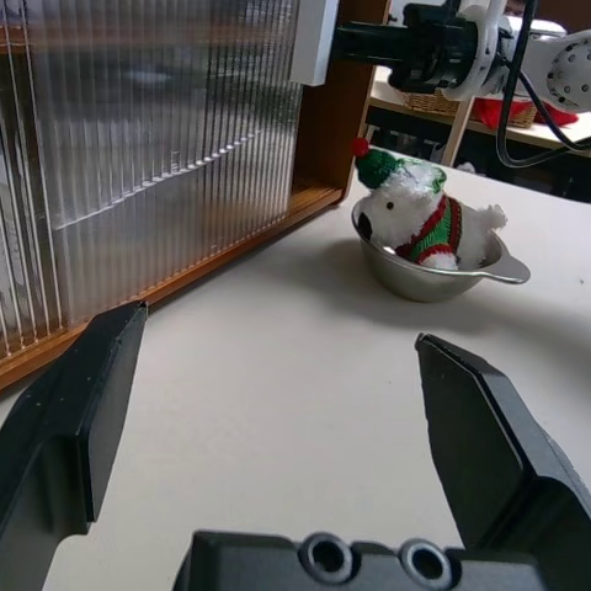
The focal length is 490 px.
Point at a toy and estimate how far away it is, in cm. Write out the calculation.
Pixel: (409, 216)
Opposite edges: (362, 183), (486, 245)
Apparent span = √((486 − 362)² + (245 − 183)²) = 139 px
Physical span ≈ 11.1 cm
Depth = focal length × physical span ÷ apparent span = 490 × 11.1 ÷ 139 = 39.1 cm
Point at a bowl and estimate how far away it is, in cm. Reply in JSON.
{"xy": [411, 282], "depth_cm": 35.1}
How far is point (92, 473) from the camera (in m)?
0.07
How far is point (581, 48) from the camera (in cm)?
32.9
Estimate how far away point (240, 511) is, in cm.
20.8
